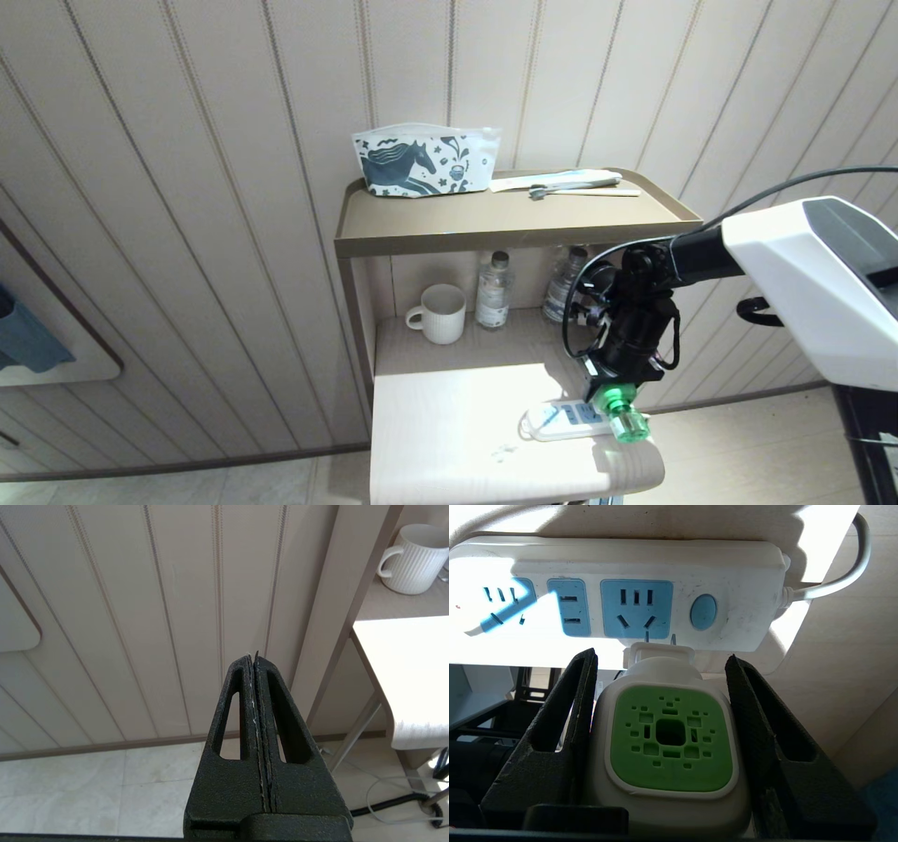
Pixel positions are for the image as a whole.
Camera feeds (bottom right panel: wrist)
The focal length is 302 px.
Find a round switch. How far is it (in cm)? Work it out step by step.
Location: (703, 611)
Edges: (690, 612), (716, 612)
Size in the image = 716 − 690 = 26 px
Physical size ≈ 1.3 cm
Distance from the camera = focal length × physical size / size in the image = 302 × 1.3 / 26 = 15.1 cm
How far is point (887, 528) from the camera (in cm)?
86.7
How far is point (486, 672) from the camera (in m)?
1.050
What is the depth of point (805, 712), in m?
1.442
